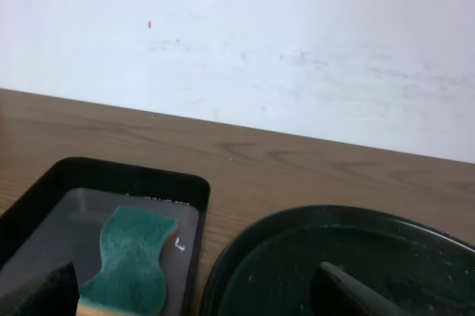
the green sponge seen at (122, 295) sideways correction	left: 6 centimeters
the green sponge seen at (122, 295) distance along gripper axis	10 centimeters
